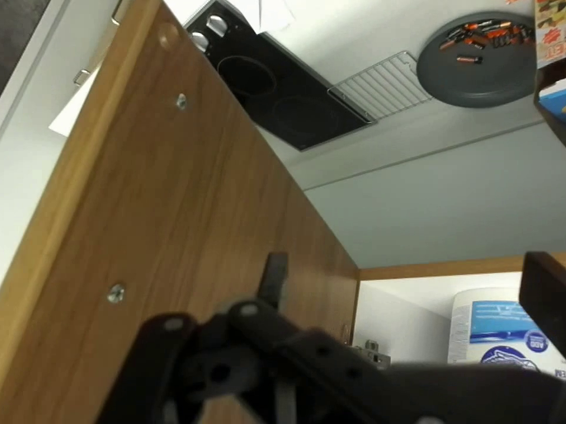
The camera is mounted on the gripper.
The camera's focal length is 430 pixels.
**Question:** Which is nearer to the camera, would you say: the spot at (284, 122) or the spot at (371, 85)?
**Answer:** It looks like the spot at (371, 85) is nearer.

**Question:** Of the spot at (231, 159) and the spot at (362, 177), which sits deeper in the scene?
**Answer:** The spot at (362, 177), I'd say.

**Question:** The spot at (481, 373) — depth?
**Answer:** Roughly 9.1 centimeters from the viewpoint.

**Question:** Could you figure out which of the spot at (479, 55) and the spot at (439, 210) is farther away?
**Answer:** The spot at (439, 210) is the farther one.

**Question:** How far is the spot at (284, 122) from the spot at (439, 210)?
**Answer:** Looks like 47.5 centimeters.

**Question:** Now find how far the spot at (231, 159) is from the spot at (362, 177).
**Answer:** Looks like 93.2 centimeters.

